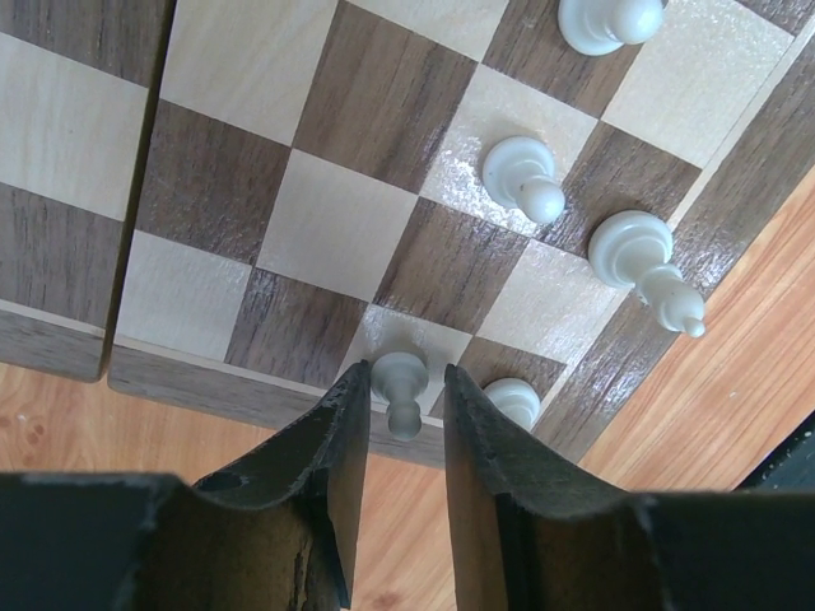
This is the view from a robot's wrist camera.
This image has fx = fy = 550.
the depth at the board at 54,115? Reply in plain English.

In this image, the depth of the board at 54,115 is roughly 0.110 m.

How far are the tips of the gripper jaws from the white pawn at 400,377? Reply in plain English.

The gap from the gripper tips to the white pawn at 400,377 is around 0.005 m.

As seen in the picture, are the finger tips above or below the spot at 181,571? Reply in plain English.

In the picture, the finger tips are above the spot at 181,571.

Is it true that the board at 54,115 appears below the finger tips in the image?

No.

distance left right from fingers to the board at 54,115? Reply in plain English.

The arm's lateral step to align the jaws with the board at 54,115 is 0.071 m left.

